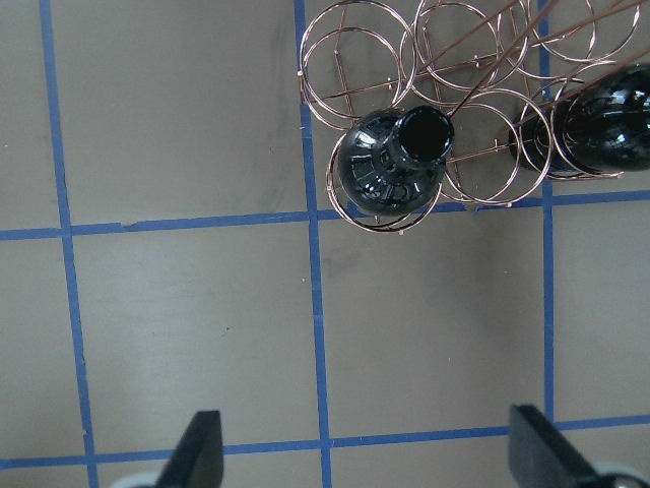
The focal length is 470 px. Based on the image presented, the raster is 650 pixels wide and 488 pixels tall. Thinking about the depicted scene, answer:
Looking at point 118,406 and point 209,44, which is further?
point 118,406

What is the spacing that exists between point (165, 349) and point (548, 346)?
1.297 ft

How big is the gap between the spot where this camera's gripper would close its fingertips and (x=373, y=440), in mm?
366

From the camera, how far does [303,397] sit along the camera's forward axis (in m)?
0.486

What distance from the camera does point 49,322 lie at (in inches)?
18.61

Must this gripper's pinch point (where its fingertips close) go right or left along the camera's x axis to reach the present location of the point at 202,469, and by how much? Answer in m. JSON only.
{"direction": "left", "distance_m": 0.044}

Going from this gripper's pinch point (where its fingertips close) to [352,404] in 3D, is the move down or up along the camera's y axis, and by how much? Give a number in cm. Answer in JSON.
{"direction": "down", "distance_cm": 11.0}

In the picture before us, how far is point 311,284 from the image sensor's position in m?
0.475

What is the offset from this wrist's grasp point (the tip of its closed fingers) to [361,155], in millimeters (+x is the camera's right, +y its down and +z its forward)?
(8, -115, 139)

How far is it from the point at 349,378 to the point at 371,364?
0.087 feet

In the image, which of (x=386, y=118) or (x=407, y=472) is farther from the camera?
(x=407, y=472)

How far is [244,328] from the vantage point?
47.8 cm

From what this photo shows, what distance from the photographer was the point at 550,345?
0.486 m

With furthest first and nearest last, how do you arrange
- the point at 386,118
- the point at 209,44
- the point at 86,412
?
the point at 86,412, the point at 209,44, the point at 386,118

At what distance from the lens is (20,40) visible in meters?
0.445

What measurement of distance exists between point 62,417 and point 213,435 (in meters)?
0.444

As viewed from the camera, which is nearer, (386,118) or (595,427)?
(386,118)

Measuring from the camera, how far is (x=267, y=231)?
0.469m

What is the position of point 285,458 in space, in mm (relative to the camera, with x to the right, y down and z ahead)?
(-47, 228, 492)

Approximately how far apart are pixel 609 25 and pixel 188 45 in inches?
16.18

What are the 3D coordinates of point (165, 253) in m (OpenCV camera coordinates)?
(-0.166, 0.013, 0.469)

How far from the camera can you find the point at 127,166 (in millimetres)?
459

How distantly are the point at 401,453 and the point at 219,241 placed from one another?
292 millimetres

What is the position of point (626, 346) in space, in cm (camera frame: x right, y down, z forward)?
(30.8, 11.0, 48.8)

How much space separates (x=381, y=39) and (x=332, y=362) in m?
0.313

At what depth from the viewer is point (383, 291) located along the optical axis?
477 mm

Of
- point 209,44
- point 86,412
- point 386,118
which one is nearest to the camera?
point 386,118
